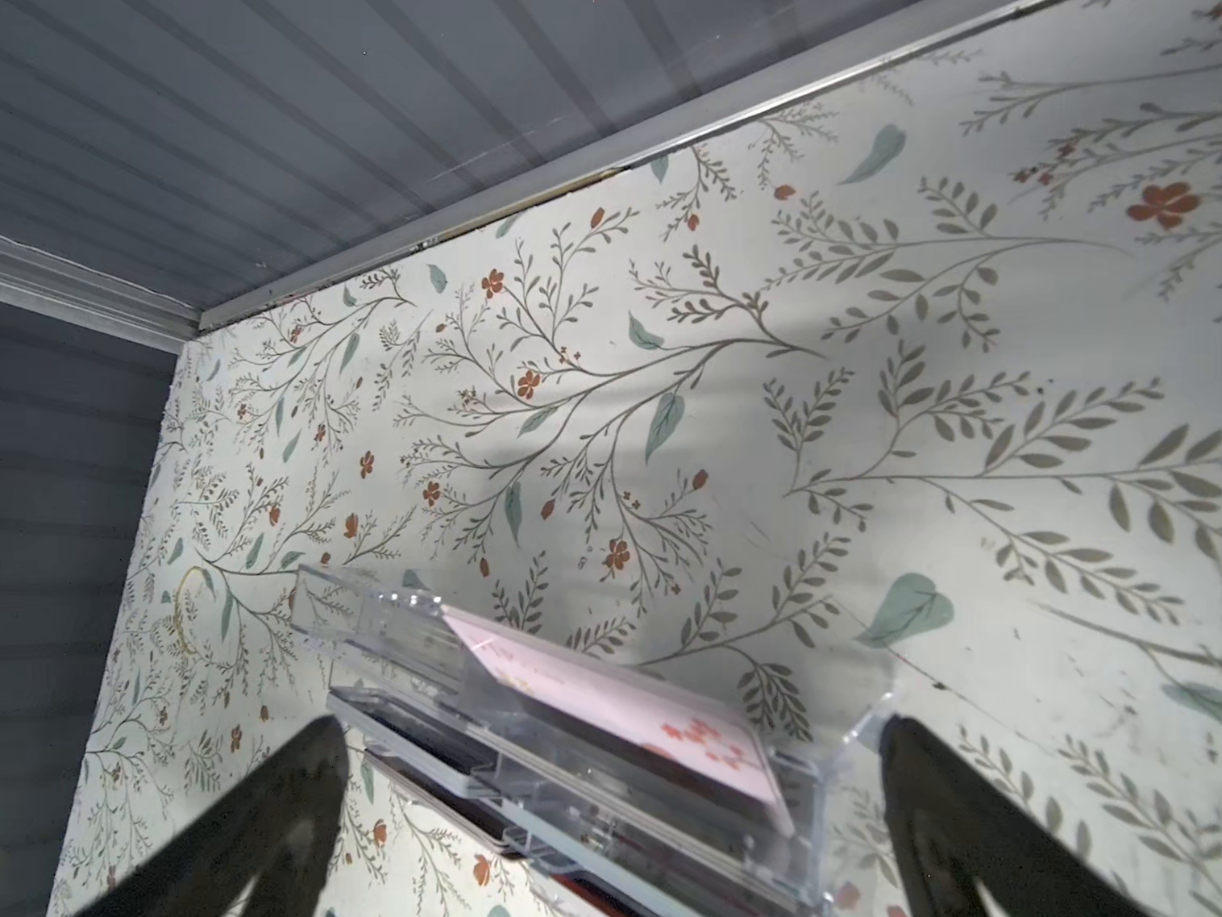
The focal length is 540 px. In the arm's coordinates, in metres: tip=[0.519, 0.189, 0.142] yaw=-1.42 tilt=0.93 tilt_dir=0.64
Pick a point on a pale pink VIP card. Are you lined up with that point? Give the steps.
Pale pink VIP card: pixel (669, 721)
Spot straight below the gripper: (671, 729)
Gap right in the picture ~ 0.000 m
Gap up in the picture ~ 0.001 m
Picture right, in the arm's axes = (cos(yaw), sin(yaw)) = (cos(-1.42), sin(-1.42)) = (0.150, -0.989)
Picture up, in the arm's axes = (-sin(yaw), cos(yaw)) = (0.989, 0.150)
Move = gap right * picture right + gap up * picture up = 0.000 * (0.150, -0.989) + 0.001 * (0.989, 0.150) = (0.001, 0.000) m
New position = tip + move = (0.519, 0.189) + (0.001, 0.000) = (0.520, 0.189) m
Distance to move = sqrt(0.001**2 + 0.000**2) = 0.001 m
Lined up (within 0.02 m)? 0.001 < 0.02, so yes
